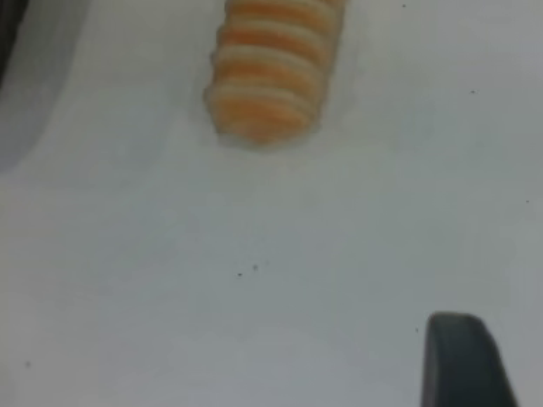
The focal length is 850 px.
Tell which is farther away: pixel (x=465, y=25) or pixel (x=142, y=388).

Pixel (x=465, y=25).

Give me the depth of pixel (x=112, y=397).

0.419m.

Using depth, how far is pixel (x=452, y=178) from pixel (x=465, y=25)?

0.095m.

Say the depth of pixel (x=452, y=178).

0.460m.

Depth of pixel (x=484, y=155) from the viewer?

0.464m.

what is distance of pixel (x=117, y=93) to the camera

0.472m.

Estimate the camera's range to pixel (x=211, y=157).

0.461m.

